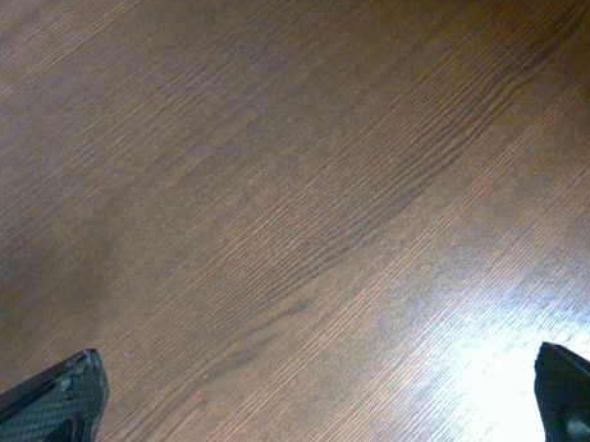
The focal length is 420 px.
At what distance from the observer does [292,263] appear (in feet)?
1.003

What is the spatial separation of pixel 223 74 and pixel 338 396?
261 millimetres

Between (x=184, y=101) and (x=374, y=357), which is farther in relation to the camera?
(x=184, y=101)

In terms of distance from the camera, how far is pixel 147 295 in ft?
0.976

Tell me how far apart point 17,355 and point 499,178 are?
0.377 metres

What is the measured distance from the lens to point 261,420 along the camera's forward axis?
0.282 meters

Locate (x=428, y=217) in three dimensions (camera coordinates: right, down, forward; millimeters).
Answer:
(102, -3, 317)

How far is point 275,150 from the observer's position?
0.324m

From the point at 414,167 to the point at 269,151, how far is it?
0.114m

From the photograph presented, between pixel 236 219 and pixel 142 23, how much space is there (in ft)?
0.608

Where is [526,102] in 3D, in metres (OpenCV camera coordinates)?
(0.194, -0.099, 0.341)

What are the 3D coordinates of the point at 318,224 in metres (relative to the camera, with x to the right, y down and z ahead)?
(0.018, 0.002, 0.313)

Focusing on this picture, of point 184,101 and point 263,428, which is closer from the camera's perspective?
point 263,428

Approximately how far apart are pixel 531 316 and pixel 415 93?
0.195 metres

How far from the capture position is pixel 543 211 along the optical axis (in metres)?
0.321

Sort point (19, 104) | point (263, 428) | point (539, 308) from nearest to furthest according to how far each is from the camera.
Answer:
point (263, 428) < point (539, 308) < point (19, 104)

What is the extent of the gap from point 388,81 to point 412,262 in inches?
5.94

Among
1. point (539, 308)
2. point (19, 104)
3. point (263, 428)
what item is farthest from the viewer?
point (19, 104)

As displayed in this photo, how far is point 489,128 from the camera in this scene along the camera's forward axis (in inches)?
13.17

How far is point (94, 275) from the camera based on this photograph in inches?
11.79

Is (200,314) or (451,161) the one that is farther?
(451,161)

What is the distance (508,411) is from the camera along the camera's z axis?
0.288 m

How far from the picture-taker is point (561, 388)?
75 mm
